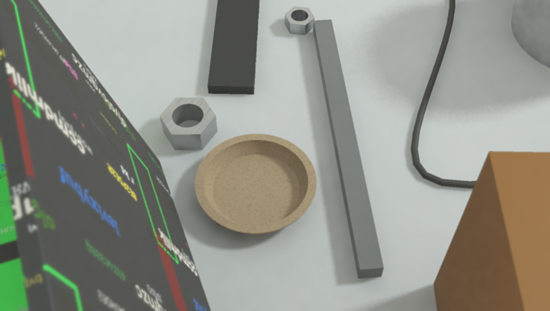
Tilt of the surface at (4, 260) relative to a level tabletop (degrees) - 0 degrees
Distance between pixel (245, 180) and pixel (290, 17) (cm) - 12.1 centimeters
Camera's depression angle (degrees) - 52 degrees
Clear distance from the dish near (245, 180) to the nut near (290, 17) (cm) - 8.9 centimeters
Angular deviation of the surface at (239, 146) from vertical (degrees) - 26 degrees
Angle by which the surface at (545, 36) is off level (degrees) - 82 degrees
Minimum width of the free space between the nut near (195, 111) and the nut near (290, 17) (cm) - 8.1 centimeters
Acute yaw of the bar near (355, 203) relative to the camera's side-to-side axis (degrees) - 85 degrees
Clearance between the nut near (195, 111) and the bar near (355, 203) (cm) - 6.1 centimeters
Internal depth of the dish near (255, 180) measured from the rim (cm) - 0.7 centimeters
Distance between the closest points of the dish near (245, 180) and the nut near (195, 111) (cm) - 0.9 centimeters
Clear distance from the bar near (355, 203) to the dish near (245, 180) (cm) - 1.3 centimeters
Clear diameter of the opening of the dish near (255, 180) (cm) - 5.2 centimeters
